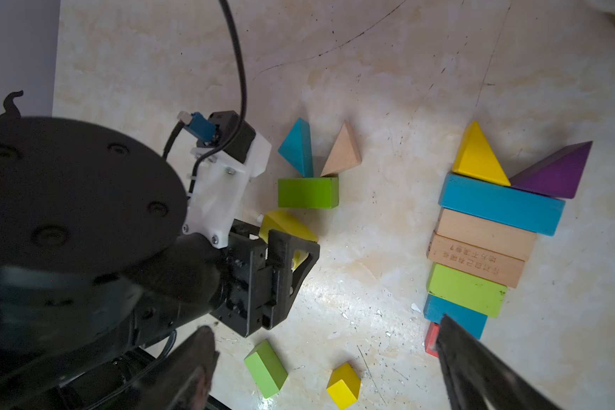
**Question:** The yellow brick near (343, 388): how far in front of the fingers, along the direction the hand points?
**Answer:** approx. 8.1 centimeters

**Question:** How far apart sideways are the gripper tips and the yellow brick near (343, 388), and in what direction?
**Answer:** right 1.6 centimeters

**Question:** How far above or below the gripper's pointing line is the yellow brick near (343, 388) in the wrist camera image?
**Answer:** down 19.2 centimeters

